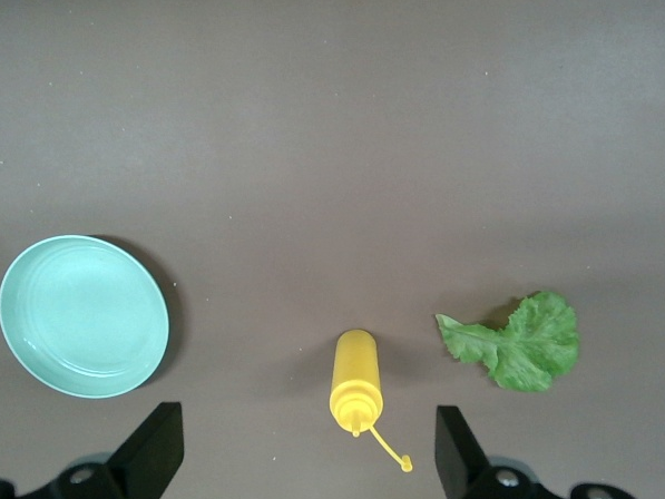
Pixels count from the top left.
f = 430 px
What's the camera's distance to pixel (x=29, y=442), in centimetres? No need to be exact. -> Looks like 56 cm.
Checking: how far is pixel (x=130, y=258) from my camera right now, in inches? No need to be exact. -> 19 in, roughly.
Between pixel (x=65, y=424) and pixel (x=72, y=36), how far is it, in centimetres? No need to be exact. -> Best guess: 47 cm.
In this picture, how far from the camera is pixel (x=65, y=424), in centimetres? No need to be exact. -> It's about 56 cm away.
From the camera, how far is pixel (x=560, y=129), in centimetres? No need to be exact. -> Somewhere near 46 cm.
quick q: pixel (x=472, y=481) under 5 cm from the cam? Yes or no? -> No
